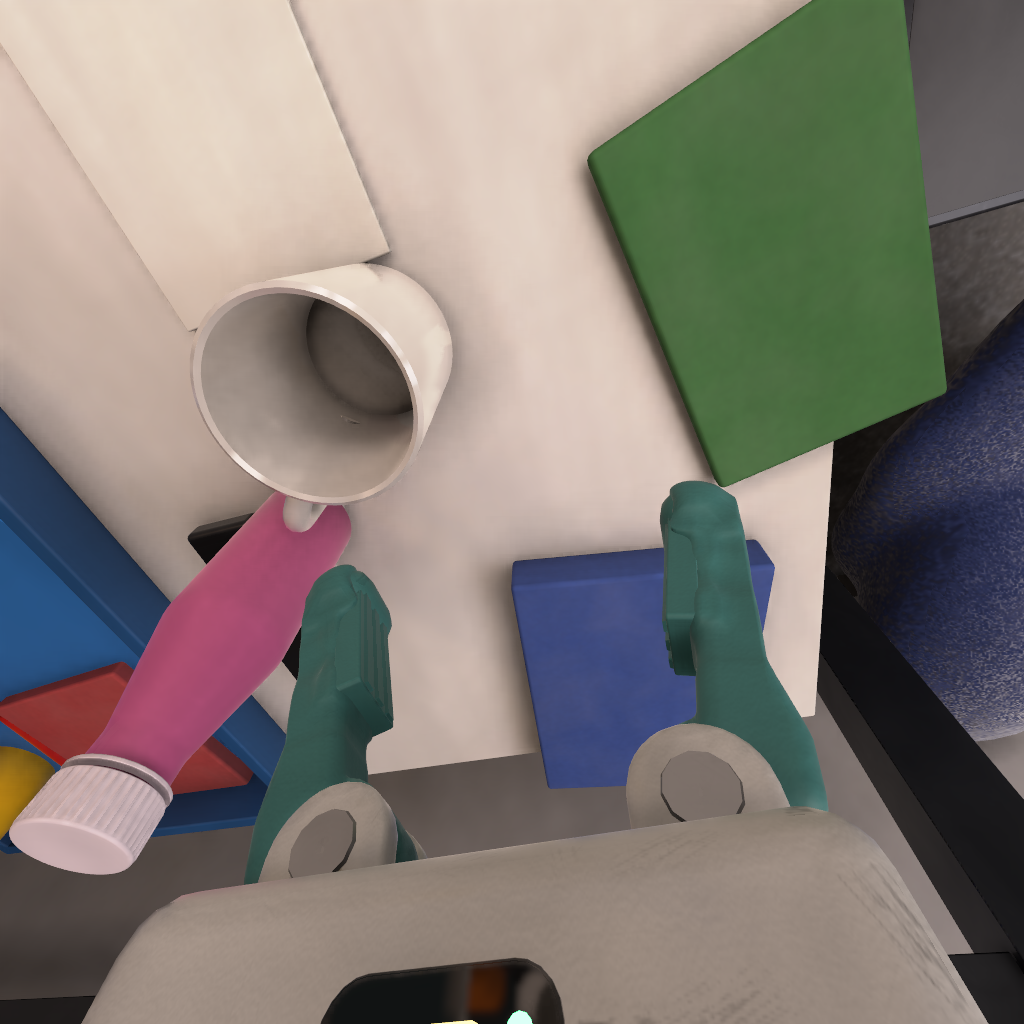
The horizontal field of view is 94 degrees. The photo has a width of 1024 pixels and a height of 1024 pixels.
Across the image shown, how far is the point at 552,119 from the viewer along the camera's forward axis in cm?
18.8

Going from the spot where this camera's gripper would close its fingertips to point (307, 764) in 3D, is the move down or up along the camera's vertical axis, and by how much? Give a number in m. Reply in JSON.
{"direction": "down", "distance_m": 0.030}

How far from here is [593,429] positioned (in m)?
0.256

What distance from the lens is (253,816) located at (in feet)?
1.291

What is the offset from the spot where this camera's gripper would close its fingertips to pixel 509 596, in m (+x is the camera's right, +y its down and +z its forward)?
(-0.003, 0.045, 0.198)

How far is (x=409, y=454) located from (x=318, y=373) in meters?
0.104

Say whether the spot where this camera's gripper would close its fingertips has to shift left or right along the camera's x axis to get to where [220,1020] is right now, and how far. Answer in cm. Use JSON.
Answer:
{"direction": "left", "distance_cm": 2.5}

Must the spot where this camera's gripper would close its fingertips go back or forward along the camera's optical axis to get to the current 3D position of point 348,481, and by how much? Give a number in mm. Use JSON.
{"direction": "forward", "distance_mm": 68}

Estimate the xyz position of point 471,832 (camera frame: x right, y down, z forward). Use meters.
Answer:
(-0.086, 0.677, 1.007)

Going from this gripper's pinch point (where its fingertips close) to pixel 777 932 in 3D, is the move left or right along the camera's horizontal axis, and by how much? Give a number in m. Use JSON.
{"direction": "right", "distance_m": 0.018}

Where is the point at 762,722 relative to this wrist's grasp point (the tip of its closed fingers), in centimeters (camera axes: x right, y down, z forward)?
(3.2, 1.6, -5.9)

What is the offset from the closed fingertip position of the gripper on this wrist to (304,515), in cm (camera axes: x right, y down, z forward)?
(-8.8, -1.0, 7.7)

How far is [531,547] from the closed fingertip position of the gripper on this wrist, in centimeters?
17.7

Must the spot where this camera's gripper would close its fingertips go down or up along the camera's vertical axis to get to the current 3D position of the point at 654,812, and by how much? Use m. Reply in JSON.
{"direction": "down", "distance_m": 0.024}

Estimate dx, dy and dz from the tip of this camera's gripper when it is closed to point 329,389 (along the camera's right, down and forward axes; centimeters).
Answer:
(-9.4, -7.4, 12.0)

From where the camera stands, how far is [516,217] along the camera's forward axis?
0.675 feet

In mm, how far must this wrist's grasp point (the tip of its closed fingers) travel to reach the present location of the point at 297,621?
149

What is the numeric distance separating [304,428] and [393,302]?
74 millimetres

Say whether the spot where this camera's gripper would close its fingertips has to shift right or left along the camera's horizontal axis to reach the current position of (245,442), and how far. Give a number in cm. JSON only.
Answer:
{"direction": "left", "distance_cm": 10.1}

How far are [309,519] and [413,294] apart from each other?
10.5 cm
